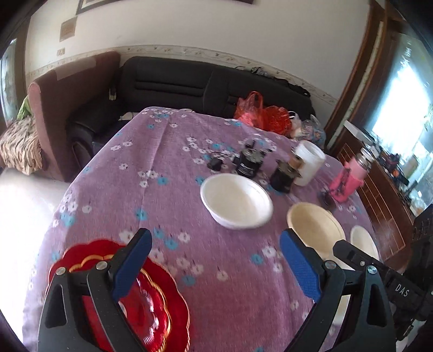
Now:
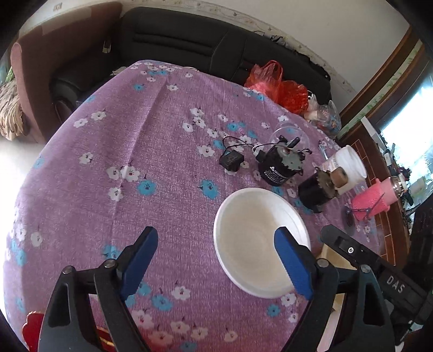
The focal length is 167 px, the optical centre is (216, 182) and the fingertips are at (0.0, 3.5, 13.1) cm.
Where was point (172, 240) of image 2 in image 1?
[178, 205]
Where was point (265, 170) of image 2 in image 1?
[238, 167]
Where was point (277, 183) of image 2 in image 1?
[249, 175]
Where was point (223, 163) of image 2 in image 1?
[209, 166]
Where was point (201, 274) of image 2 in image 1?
[197, 225]
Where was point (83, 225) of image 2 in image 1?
[123, 199]
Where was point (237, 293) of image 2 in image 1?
[224, 240]
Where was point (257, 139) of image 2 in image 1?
[234, 151]
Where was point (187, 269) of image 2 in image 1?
[188, 221]
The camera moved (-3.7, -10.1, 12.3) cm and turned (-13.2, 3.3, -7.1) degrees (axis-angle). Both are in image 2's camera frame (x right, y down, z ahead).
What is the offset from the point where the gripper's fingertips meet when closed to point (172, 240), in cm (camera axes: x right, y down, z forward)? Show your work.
In image 1: (178, 205)
Lens distortion: small
Without the rotation = (178, 205) rotated by (13.2, -3.3, 7.1) degrees = (168, 161)
Parallax in y = 161 - 240 = -79 px
Pixels from centre = 161 - 182 = -21 px
Depth = (focal length * move down - pixels from centre * move ahead) / parallax = (167 * (-10.1) - (-21) * 12.3) / (-79) = (-1686.7 - (-258.3)) / (-79) = -1428.4 / (-79) = 18.1 cm
Right of the camera: about -5.1 cm
Down from the camera: about 6.7 cm
Offset = (right, down, depth) - fingertips = (-5.1, 6.7, 18.1) - (0.0, 3.5, 13.1) = (-5.1, 3.2, 5.0) cm
Would the fingertips close on that exact spot? no
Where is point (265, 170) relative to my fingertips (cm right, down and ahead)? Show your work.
In image 1: (238, 167)
Lens distortion: small
Without the rotation = (238, 167) rotated by (13.2, -3.3, 7.1) degrees = (233, 129)
Parallax in y = 129 - 170 = -41 px
Pixels from centre = 129 - 182 = -53 px
Depth = (focal length * move down - pixels from centre * move ahead) / parallax = (167 * (-10.1) - (-53) * 12.3) / (-41) = (-1686.7 - (-651.9)) / (-41) = -1034.8 / (-41) = 25.2 cm
Right of the camera: about 7.7 cm
Down from the camera: about -1.9 cm
Offset = (right, down, depth) - fingertips = (7.7, -1.9, 25.2) - (0.0, 3.5, 13.1) = (7.7, -5.4, 12.1) cm
Would the fingertips close on that exact spot? no
